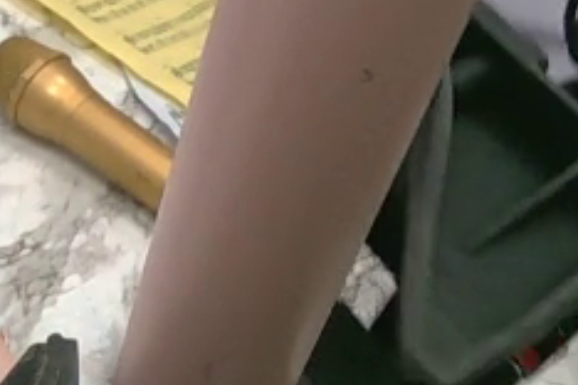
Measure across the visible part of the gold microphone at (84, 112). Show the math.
Actual span: about 3.7 cm
Endpoints: (62, 148), (98, 91)
Span in the image = sqrt((98 - 62)^2 + (148 - 91)^2) = 67 px
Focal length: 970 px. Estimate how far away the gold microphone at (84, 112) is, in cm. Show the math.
Depth = focal length * actual span / span in the image = 970 * 3.7 / 67 = 53.6 cm
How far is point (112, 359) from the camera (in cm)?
45.5
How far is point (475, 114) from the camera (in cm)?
24.5
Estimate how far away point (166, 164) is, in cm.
51.9
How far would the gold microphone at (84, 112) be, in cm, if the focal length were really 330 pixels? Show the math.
Depth = focal length * actual span / span in the image = 330 * 3.7 / 67 = 18.2 cm
